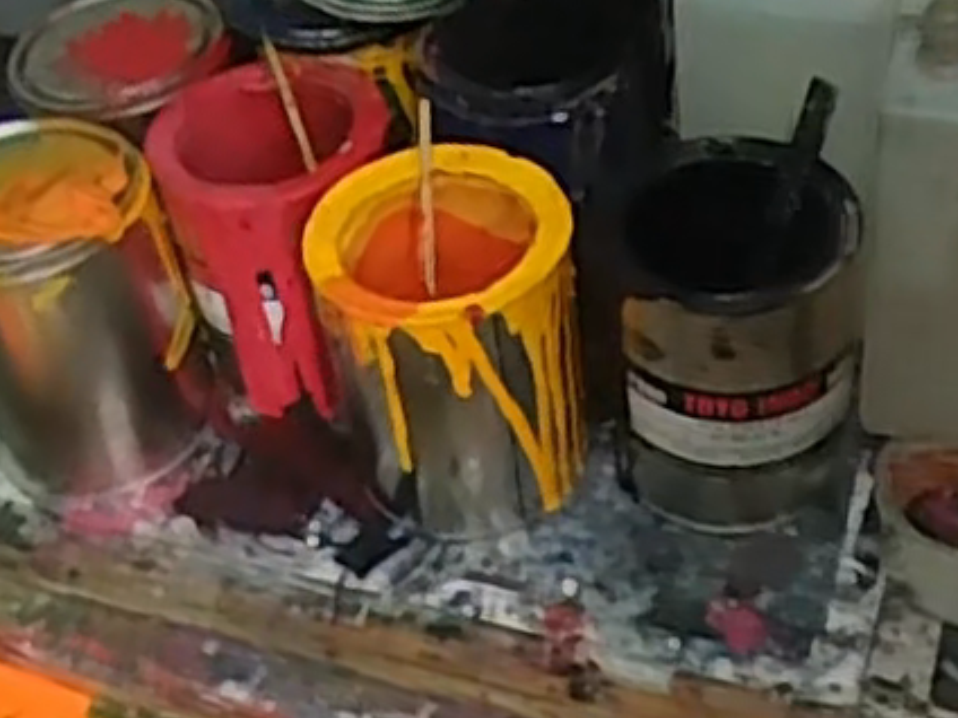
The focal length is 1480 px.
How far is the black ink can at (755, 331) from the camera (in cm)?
66.3
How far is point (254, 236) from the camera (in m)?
0.68
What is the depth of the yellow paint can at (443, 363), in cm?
67.2
